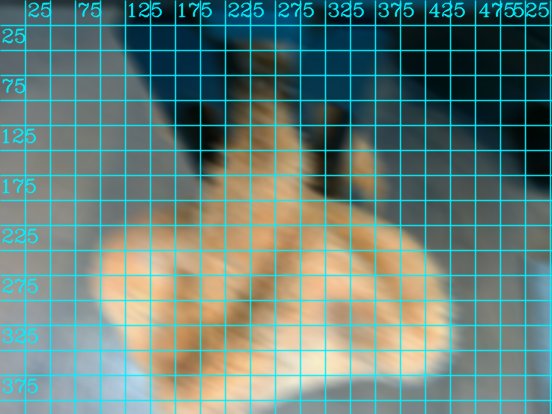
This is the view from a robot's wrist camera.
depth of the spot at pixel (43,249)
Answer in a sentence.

The depth of the spot at pixel (43,249) is 45.3cm.

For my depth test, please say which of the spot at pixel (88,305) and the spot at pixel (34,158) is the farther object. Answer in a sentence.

When the spot at pixel (88,305) and the spot at pixel (34,158) are compared by camera distance, the farther is the spot at pixel (34,158).

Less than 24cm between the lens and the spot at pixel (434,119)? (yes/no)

No

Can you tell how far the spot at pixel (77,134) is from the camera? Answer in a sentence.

The estimated depth of the spot at pixel (77,134) from the camera is 52.0cm.

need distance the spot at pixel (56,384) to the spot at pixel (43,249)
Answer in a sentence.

distance from the spot at pixel (56,384) to the spot at pixel (43,249) is roughly 15.2cm

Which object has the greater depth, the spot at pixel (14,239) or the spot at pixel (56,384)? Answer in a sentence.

Of the spot at pixel (14,239) and the spot at pixel (56,384), the one farther from the camera is the spot at pixel (14,239).

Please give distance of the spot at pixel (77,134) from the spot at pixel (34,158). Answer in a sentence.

Measured point to point, the spot at pixel (77,134) and the spot at pixel (34,158) are 6.1cm apart.

